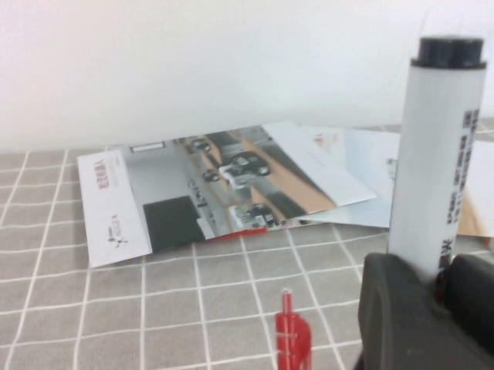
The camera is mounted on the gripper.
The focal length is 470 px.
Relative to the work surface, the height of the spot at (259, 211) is 16 mm.
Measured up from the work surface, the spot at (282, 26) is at 127 mm.
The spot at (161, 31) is 132 mm above the work surface.
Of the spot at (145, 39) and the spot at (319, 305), the spot at (145, 39) is higher.
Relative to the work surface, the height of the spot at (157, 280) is 0 mm.
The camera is 311 mm above the work surface.
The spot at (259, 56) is 92 mm above the work surface.
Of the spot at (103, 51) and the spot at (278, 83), the spot at (103, 51) is higher.
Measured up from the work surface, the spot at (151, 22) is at 144 mm.
